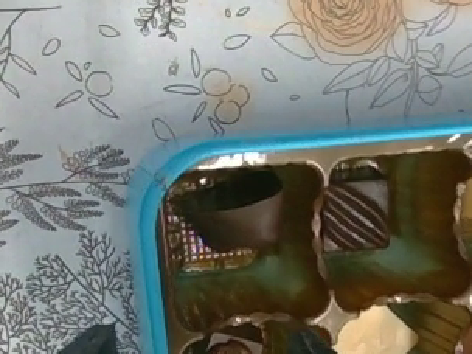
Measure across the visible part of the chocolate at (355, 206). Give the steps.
True span ≈ 2.2 cm
Opposite edges: (355, 180), (355, 250)
Span in pixels = 250 - 180 = 70 px
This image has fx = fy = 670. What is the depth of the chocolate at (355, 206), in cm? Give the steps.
Depth = focal length · true span / span in pixels = 670 · 2.2 / 70 = 21.1 cm
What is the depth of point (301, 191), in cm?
17.9
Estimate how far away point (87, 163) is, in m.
0.209
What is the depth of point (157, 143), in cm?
21.1
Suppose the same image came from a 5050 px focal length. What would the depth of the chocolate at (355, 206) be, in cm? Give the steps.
Depth = focal length · true span / span in pixels = 5050 · 2.2 / 70 = 158.7 cm
